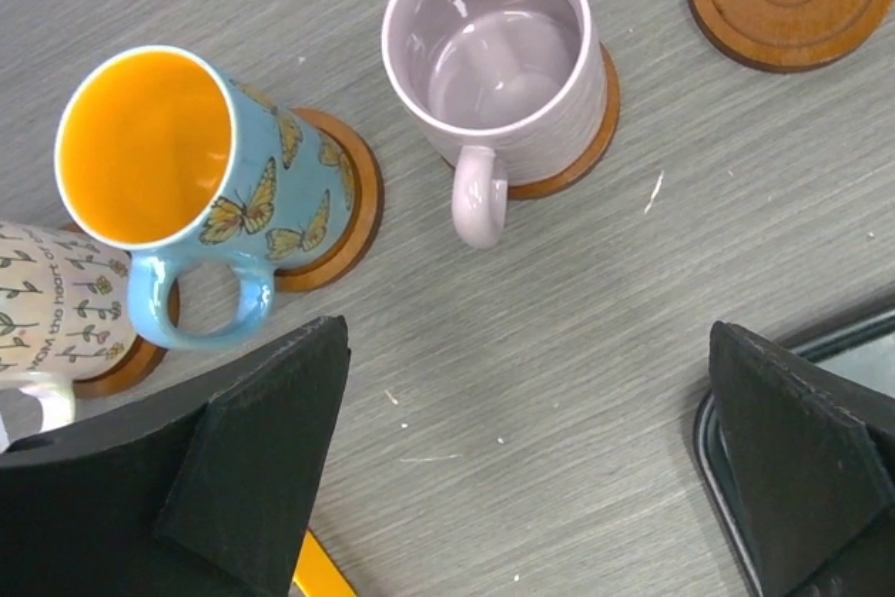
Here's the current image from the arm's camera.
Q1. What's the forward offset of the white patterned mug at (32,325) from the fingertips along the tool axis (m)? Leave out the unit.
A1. 0.082

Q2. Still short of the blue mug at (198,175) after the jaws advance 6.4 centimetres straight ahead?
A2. yes

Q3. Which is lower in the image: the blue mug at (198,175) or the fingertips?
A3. the fingertips

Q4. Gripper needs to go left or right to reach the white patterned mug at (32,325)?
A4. left

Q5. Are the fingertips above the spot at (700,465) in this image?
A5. yes

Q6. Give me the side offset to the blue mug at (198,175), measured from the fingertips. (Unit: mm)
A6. 173 left

